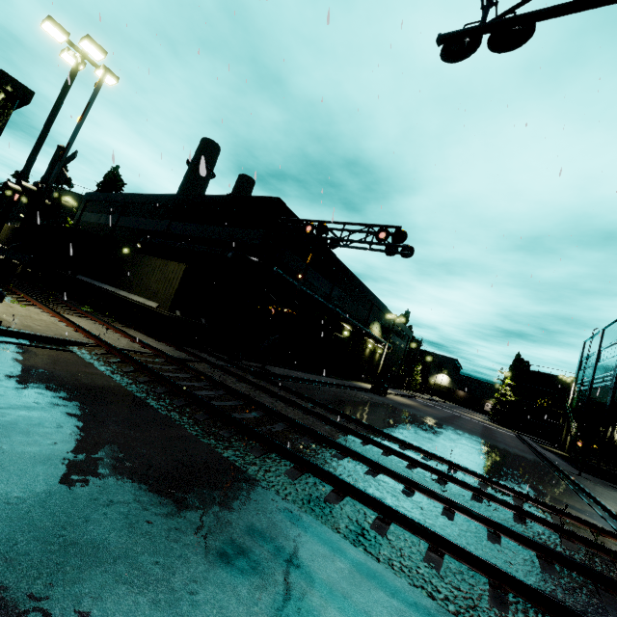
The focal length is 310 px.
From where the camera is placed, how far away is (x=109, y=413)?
5.84 meters

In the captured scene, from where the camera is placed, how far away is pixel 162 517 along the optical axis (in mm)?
3562

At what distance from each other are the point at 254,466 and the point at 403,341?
2086 inches

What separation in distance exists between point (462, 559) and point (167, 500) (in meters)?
4.12

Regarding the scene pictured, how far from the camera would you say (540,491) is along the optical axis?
1218 cm

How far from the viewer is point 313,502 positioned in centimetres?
492

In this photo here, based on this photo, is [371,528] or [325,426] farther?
[325,426]

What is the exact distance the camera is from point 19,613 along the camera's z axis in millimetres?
2146

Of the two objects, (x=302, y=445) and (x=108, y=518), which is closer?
(x=108, y=518)

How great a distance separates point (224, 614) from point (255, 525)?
1.36m

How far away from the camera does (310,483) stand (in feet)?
17.8

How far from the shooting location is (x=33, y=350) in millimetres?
8031

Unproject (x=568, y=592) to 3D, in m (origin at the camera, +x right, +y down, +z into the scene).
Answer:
(3.91, 4.28, 4.65)

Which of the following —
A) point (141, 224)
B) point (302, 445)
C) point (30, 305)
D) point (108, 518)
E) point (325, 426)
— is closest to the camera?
point (108, 518)

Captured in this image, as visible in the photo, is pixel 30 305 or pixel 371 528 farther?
pixel 30 305

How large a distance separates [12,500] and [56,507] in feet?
1.29

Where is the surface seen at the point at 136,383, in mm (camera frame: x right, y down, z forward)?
(-4386, 1904, 7863)

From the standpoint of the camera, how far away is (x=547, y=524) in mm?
7113

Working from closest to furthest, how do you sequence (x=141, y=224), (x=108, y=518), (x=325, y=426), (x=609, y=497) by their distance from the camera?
1. (x=108, y=518)
2. (x=325, y=426)
3. (x=609, y=497)
4. (x=141, y=224)

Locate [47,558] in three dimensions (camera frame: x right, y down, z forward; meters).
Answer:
(-2.20, 2.11, 2.61)

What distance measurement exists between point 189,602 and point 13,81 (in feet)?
82.6

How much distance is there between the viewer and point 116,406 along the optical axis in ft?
20.6

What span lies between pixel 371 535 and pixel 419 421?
19039 millimetres
